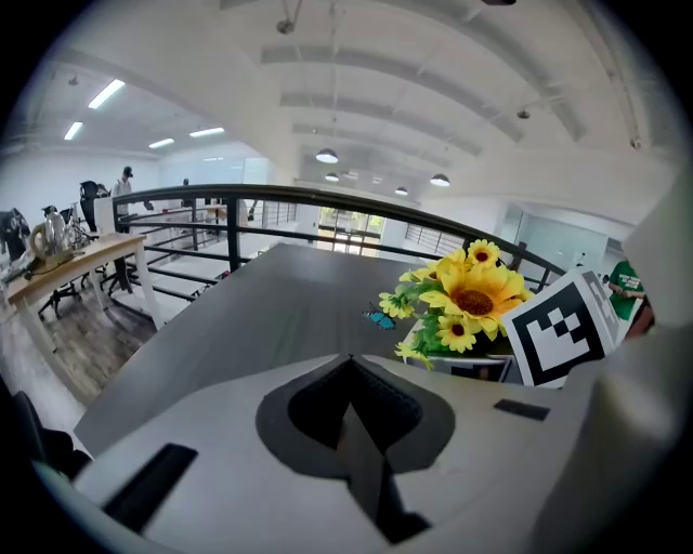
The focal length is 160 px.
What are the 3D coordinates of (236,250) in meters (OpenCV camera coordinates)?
(-0.609, -0.140, 0.790)

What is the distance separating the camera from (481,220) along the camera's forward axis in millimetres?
3831

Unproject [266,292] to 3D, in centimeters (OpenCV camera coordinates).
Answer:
(-17.1, 3.6, 32.4)

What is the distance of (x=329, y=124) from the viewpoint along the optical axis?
3720 millimetres

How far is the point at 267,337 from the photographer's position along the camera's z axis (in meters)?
0.218

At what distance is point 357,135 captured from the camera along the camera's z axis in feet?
13.498

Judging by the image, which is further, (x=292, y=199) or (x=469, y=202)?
(x=469, y=202)

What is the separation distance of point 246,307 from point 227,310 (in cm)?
3.3

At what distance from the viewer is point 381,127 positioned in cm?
355.7

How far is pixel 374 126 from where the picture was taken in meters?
3.575

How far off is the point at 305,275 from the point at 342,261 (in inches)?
8.84

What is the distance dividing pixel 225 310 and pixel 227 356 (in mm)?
104

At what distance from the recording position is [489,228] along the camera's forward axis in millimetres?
3583

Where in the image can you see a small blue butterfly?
(379,319)

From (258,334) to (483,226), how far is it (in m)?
5.566

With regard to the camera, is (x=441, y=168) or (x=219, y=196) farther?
(x=441, y=168)

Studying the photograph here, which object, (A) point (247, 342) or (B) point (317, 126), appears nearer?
(A) point (247, 342)

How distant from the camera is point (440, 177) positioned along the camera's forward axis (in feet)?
11.868

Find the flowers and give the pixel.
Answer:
[474,294]
